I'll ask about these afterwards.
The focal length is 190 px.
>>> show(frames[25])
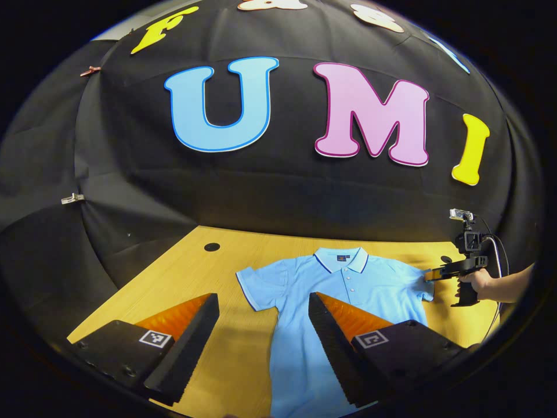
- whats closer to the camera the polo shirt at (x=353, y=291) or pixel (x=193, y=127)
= polo shirt at (x=353, y=291)
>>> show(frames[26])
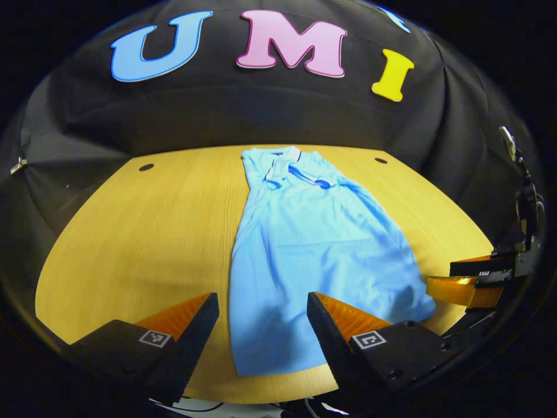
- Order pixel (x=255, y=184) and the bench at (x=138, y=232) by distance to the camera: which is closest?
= bench at (x=138, y=232)
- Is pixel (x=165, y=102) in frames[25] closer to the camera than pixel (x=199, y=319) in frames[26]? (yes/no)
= no
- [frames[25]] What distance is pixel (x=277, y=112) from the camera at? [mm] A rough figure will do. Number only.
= 410
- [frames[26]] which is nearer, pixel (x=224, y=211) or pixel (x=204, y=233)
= pixel (x=204, y=233)
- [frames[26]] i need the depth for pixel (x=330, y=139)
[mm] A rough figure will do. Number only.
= 667
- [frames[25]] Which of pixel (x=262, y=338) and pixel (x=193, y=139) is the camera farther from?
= pixel (x=193, y=139)
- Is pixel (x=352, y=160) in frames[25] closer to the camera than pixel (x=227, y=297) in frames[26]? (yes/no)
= no
